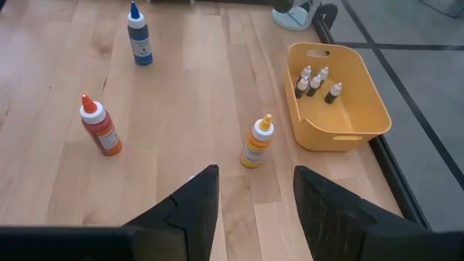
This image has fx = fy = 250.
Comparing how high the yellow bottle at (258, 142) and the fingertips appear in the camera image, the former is higher.
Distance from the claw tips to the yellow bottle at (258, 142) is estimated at 23.7 cm.
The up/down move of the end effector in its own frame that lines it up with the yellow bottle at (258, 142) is 7.1 cm down.
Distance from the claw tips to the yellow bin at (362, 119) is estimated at 41.2 cm.
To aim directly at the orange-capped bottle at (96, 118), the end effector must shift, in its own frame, down.
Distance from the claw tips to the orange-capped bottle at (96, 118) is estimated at 27.8 cm.
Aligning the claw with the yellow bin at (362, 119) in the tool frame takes 22.3 cm right and 7.3 cm down.
